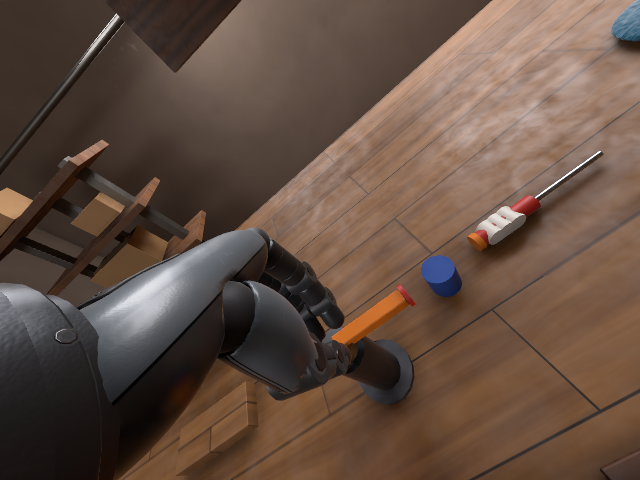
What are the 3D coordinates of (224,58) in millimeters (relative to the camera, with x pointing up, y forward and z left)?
(1204, 1612, 633)

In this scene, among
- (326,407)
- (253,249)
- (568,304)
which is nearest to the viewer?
(253,249)

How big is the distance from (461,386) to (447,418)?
0.141 feet

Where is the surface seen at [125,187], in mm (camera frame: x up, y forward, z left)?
(404, 1869, 1496)

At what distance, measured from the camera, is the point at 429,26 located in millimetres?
1857

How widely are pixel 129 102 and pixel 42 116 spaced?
0.490 metres

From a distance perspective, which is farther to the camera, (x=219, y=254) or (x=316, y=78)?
(x=316, y=78)

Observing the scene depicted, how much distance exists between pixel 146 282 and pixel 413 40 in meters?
2.508

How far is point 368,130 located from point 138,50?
5.306 ft

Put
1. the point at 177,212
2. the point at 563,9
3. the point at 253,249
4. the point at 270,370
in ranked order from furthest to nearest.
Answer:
the point at 177,212, the point at 563,9, the point at 253,249, the point at 270,370

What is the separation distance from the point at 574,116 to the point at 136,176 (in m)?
2.343

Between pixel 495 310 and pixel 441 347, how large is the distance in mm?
91

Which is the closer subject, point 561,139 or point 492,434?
point 492,434

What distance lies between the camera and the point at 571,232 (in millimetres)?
339

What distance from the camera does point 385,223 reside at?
0.552m

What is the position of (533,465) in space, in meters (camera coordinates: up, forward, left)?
(-0.231, 0.249, -0.219)

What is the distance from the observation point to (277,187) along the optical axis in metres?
2.231

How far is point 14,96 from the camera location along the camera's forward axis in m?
1.431

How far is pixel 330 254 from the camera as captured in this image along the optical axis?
60.2 cm

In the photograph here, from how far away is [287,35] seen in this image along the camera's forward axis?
164.0 cm

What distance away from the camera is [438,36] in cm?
191.5

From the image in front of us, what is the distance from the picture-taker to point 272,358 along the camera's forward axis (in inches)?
3.42

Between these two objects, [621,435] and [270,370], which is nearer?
[270,370]
